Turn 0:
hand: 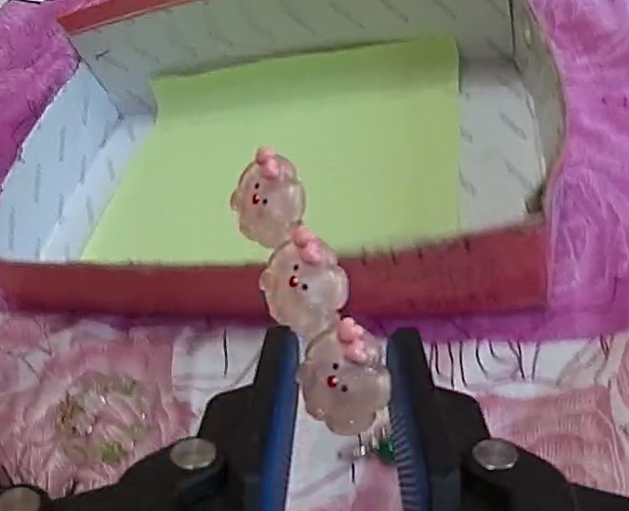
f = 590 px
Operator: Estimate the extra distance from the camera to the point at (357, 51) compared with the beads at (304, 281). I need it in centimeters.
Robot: Approx. 18.9 centimetres
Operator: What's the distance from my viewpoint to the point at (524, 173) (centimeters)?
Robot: Approx. 24.6 centimetres
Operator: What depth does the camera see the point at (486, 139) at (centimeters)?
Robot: Approx. 26.5 centimetres
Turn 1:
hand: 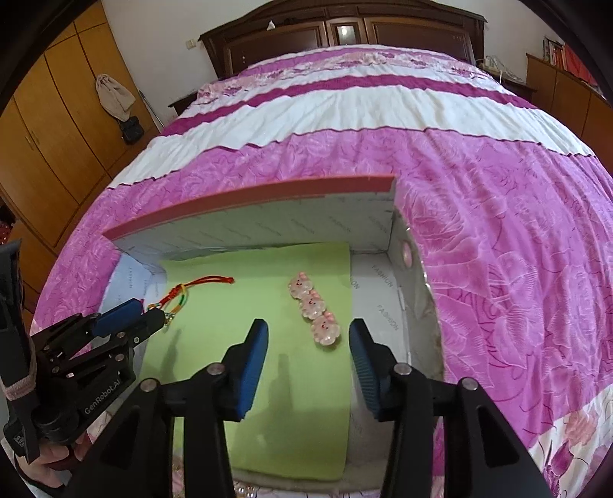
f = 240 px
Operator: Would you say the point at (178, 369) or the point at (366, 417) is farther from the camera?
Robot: The point at (178, 369)
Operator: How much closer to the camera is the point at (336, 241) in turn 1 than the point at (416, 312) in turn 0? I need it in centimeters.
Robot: 4.1 centimetres
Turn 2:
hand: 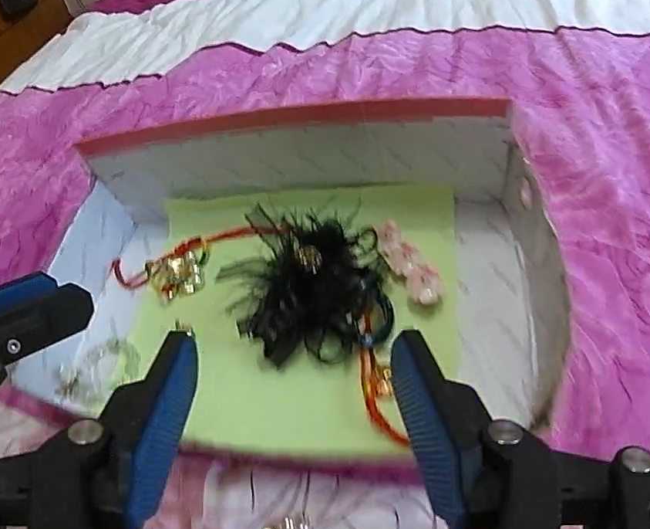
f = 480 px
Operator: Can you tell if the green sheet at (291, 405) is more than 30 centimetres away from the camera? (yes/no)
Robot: No
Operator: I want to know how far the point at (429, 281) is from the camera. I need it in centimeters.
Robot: Approx. 23.6 centimetres
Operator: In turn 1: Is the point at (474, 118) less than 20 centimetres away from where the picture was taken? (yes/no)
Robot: No
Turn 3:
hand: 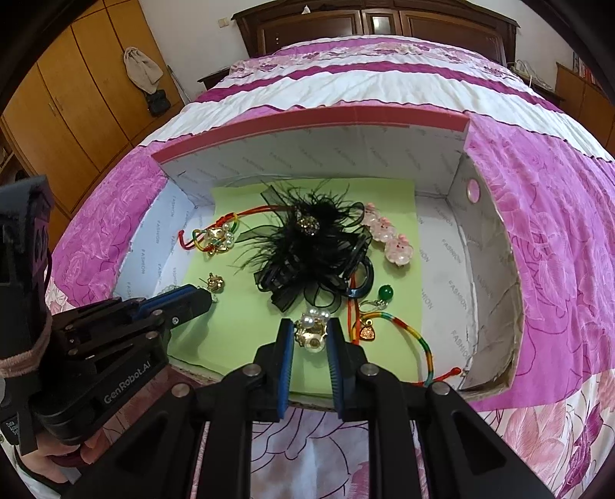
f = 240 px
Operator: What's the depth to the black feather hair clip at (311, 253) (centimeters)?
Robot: Approx. 13.4 centimetres
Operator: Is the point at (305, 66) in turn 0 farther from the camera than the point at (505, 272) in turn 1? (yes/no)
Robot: Yes
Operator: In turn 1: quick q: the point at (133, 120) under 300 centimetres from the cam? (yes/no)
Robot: Yes
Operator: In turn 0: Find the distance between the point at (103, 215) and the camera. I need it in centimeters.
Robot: Approx. 31.7 centimetres
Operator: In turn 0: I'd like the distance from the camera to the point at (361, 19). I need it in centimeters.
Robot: Approx. 29.3 centimetres
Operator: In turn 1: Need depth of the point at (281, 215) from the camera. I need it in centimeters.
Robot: Approx. 14.9 centimetres
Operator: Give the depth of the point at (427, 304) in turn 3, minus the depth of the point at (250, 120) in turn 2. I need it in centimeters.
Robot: -11.2 centimetres
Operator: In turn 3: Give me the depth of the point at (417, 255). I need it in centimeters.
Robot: Approx. 15.3 centimetres
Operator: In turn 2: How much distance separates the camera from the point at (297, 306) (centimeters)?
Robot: Approx. 22.9 centimetres
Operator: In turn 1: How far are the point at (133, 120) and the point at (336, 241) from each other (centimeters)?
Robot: Approx. 232.5 centimetres
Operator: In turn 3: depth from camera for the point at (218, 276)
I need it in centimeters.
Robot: Approx. 18.5 centimetres
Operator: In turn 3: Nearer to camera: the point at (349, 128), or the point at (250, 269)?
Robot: The point at (349, 128)
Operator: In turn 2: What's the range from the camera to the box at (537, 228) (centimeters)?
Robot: Approx. 21.6 centimetres
